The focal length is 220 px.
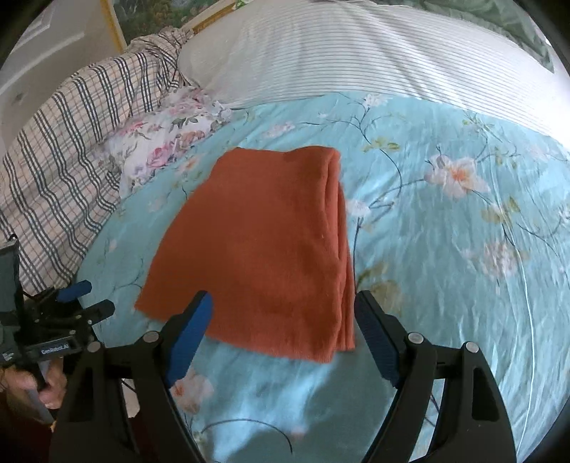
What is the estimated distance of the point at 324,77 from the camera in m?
0.436

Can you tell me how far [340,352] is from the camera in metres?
0.152

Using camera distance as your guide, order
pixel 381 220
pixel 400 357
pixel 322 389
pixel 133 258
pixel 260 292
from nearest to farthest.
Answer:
pixel 400 357 → pixel 322 389 → pixel 260 292 → pixel 381 220 → pixel 133 258

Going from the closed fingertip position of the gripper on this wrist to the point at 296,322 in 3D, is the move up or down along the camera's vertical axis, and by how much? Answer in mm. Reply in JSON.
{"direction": "down", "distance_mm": 30}

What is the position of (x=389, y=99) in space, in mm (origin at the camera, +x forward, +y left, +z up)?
(388, -248, 317)

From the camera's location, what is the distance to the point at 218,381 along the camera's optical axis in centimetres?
15.3

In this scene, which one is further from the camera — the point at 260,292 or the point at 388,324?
the point at 260,292

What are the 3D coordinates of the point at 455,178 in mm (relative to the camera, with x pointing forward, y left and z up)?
(228, -244, 82)

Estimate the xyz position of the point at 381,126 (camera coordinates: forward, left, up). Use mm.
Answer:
(350, -188, 211)

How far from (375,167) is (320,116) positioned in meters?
0.216

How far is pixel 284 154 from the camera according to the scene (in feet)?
1.089

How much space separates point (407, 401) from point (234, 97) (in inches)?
29.77

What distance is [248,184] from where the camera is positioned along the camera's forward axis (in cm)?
28.9

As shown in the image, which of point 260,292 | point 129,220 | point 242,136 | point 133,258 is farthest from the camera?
point 242,136

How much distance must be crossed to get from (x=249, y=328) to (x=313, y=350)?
5.5 cm

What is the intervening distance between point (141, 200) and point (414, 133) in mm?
612

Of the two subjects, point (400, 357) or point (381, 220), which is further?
point (381, 220)

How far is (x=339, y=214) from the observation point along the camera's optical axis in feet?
0.727

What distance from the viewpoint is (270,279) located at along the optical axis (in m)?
0.186

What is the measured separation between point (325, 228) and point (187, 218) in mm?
178

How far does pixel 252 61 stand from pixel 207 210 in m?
0.496

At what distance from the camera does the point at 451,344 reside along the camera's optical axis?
4.30 inches

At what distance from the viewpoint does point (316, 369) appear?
0.481 feet

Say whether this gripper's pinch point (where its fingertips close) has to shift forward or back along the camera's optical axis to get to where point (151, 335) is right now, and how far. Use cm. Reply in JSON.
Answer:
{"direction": "back", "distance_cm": 5.9}

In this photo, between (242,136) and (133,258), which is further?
(242,136)

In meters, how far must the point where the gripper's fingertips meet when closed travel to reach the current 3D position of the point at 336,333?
0.054

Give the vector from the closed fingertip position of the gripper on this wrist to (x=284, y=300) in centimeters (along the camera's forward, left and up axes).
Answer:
(4.2, -0.1, -1.5)
